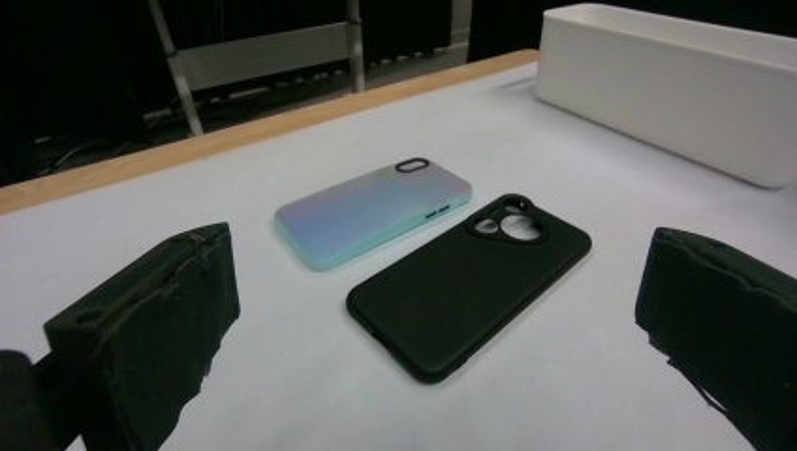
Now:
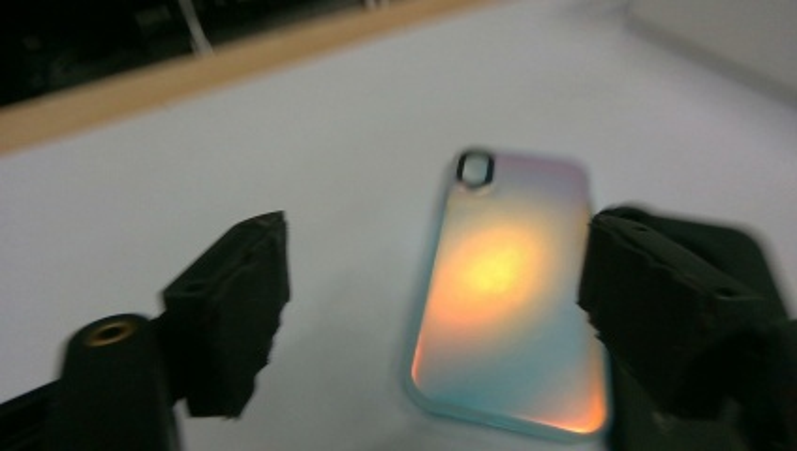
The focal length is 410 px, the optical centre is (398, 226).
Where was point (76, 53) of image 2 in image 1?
[82, 146]
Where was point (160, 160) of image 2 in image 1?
[204, 187]
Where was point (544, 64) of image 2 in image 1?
[474, 123]
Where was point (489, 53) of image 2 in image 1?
[436, 117]
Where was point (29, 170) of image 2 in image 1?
[110, 196]
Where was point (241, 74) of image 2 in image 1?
[255, 137]
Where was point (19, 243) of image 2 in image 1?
[110, 237]
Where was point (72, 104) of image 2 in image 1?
[128, 160]
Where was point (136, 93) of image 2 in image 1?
[176, 151]
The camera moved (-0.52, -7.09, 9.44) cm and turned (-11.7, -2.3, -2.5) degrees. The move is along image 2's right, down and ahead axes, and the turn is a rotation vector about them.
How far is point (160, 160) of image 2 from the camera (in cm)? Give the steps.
In image 1: (204, 187)
Lens distortion: small
Without the rotation = (204, 187) rotated by (11.7, 2.3, 2.5) degrees = (220, 93)
Disparity in y = 93 − 160 = -67 px
Pixels from centre = 93 − 226 = -133 px
Depth = (focal length × move down − pixels from centre × move ahead) / disparity = (410 × (-7.09) − (-133) × 9.44) / (-67) = (-2906.9 − (-1255.52)) / (-67) = -1651.38 / (-67) = 24.6 cm
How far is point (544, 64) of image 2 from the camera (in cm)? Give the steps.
In image 1: (474, 123)
Lens distortion: small
Without the rotation = (474, 123) rotated by (11.7, 2.3, 2.5) degrees = (505, 31)
Disparity in x = 505 − 544 = -39 px
Pixels from centre = 505 − 398 = 107 px
Depth = (focal length × move right − pixels from centre × move ahead) / disparity = (410 × (-0.52) − 107 × 9.44) / (-39) = (-213.2 − 1010.08) / (-39) = -1223.28 / (-39) = 31.4 cm
